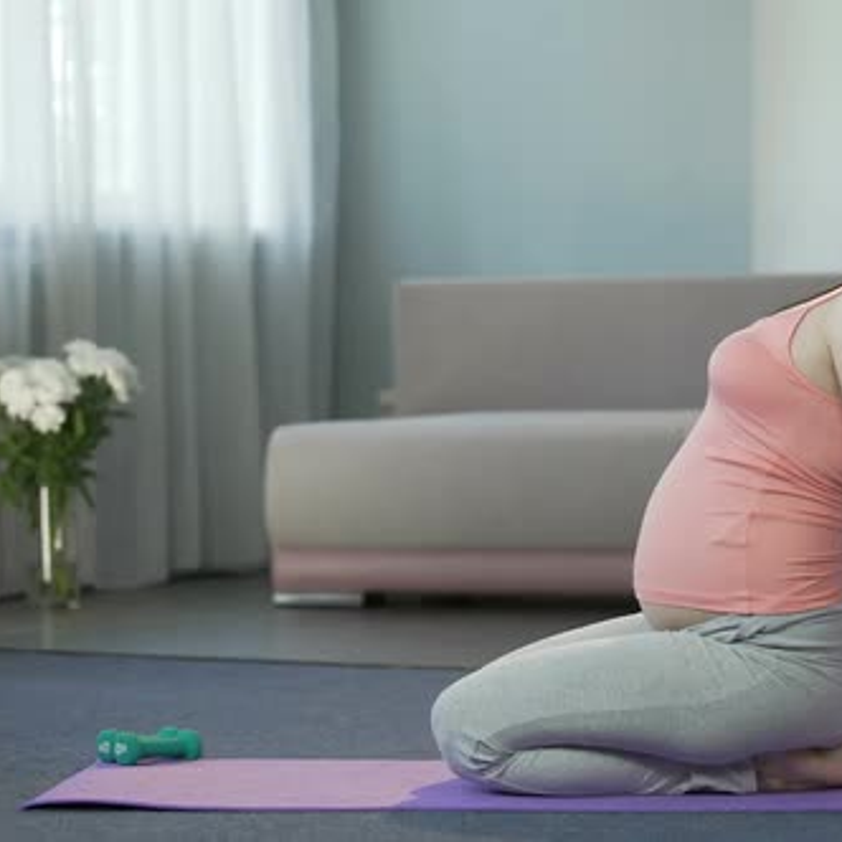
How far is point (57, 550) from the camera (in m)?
5.492
